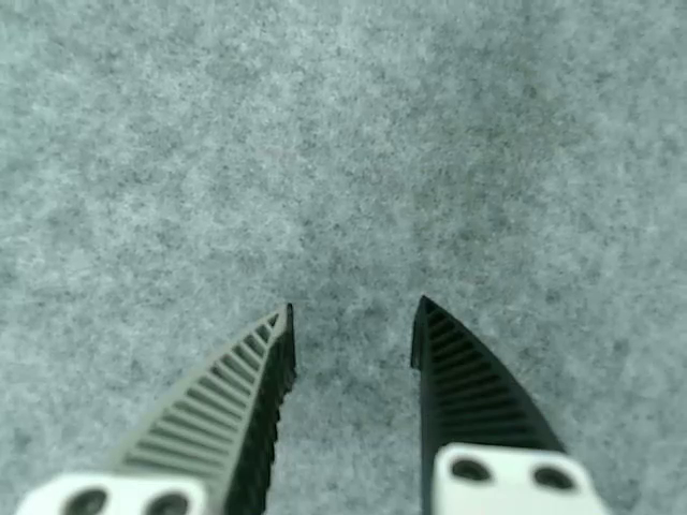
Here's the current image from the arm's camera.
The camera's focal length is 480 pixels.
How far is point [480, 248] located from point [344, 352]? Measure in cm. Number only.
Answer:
5.2
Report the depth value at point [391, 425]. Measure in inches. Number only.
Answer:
5.6
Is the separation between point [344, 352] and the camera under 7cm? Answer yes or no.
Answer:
No.
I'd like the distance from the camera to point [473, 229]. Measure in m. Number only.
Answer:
0.146
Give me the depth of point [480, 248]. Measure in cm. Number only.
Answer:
14.7
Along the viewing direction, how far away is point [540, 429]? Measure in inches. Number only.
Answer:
3.3
